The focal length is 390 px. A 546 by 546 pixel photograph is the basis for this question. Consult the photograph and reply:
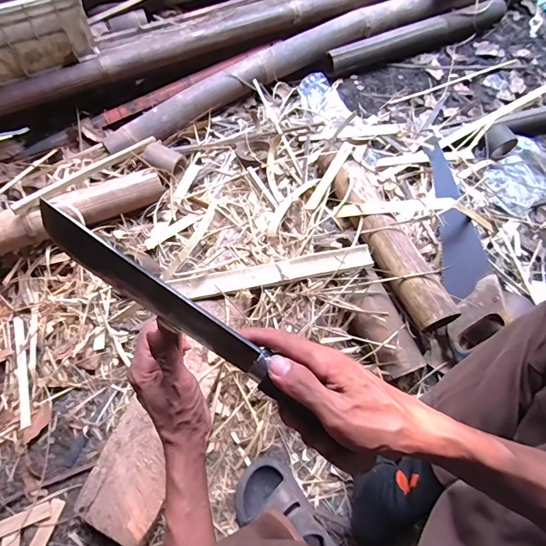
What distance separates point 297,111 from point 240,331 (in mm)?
810

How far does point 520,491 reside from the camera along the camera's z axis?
287 millimetres

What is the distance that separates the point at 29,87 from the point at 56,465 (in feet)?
2.591

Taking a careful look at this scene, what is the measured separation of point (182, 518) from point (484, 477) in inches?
9.70

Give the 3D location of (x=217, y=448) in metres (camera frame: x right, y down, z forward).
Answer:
(-0.095, 0.303, 0.669)

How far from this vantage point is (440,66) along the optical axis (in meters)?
1.098

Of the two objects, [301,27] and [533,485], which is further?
[301,27]

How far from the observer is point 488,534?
1.391ft

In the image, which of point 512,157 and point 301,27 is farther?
point 301,27

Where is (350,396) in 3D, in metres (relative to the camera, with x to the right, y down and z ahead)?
(0.055, 0.088, 0.277)

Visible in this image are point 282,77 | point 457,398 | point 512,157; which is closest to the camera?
point 457,398

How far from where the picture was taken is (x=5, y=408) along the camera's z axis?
2.323 ft

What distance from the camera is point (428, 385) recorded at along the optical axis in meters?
0.725

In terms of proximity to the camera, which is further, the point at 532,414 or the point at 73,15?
the point at 73,15

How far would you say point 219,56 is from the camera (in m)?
1.060

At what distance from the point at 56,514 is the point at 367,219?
74.3 centimetres

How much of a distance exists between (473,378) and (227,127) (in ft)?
2.572

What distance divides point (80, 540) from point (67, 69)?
0.935 metres

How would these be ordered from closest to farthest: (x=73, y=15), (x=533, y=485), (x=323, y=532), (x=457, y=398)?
(x=533, y=485)
(x=457, y=398)
(x=323, y=532)
(x=73, y=15)

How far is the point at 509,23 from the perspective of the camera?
116.8 cm

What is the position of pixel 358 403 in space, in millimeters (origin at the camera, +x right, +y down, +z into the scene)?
(60, 92, 274)

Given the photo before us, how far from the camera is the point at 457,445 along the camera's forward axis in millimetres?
275

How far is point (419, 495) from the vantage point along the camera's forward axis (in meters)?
0.527
